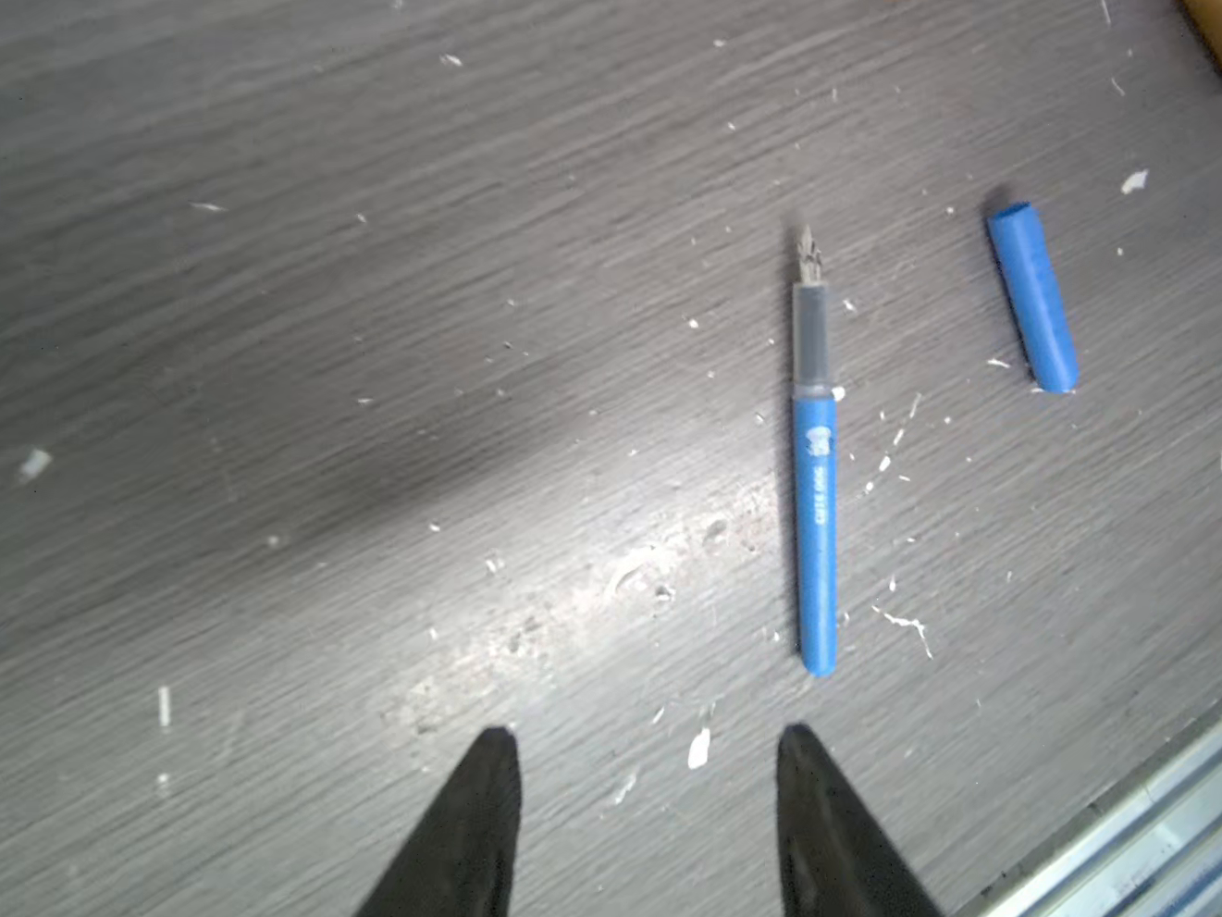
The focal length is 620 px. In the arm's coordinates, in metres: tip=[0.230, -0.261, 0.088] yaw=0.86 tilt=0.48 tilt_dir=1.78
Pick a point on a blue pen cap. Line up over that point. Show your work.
Blue pen cap: pixel (1015, 226)
Where the gripper would land: (545, 587)
Offset right in the picture ≈ 0.142 m
Offset up in the picture ≈ 0.094 m
Picture right, in the arm's axes = (cos(yaw), sin(yaw)) = (cos(0.86), sin(0.86)) = (0.652, 0.758)
Picture up, in the arm's axes = (-sin(yaw), cos(yaw)) = (-0.758, 0.652)
Move = offset right · picture right + offset up · picture up = 0.142 · (0.652, 0.758) + 0.094 · (-0.758, 0.652) = (0.021, 0.169) m
New position = tip + move = (0.230, -0.261) + (0.021, 0.169) = (0.251, -0.092) m
Length of the move = √(0.021² + 0.169²) = 0.170 m
Lined up before the move (within 0.02 m)? 0.170 ≥ 0.02, so no
